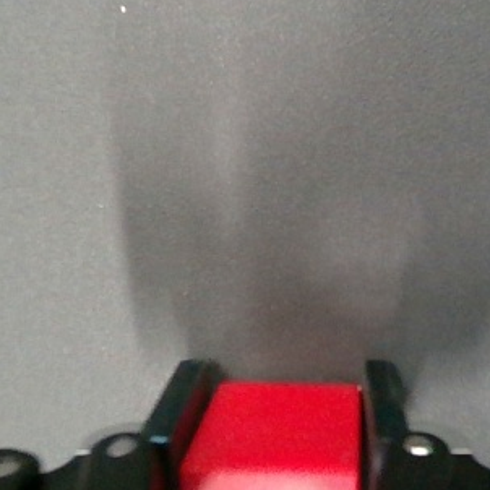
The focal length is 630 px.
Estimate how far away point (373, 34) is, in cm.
14.7
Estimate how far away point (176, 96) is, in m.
0.152
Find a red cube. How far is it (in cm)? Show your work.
Position in the image: (275, 468)
Edges: (179, 476), (362, 476)
Span in pixels = 362 - 179 = 183 px
Physical span ≈ 3.5 cm
Depth = focal length × physical span / span in pixels = 630 × 3.5 / 183 = 12.0 cm
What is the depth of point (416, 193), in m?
0.151
